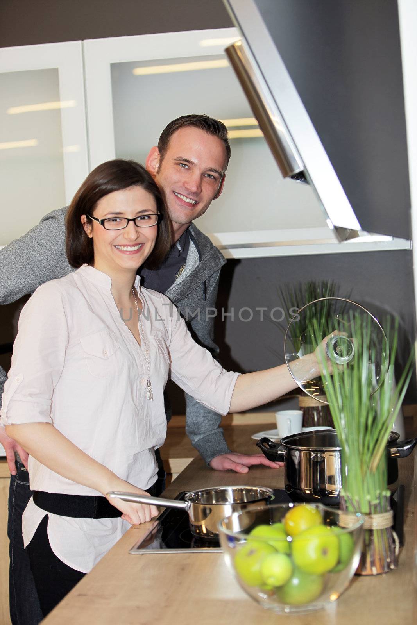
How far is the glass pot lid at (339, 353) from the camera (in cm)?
132.4
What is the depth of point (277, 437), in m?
1.86
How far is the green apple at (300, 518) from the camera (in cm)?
77.1
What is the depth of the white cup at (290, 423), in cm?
174.4
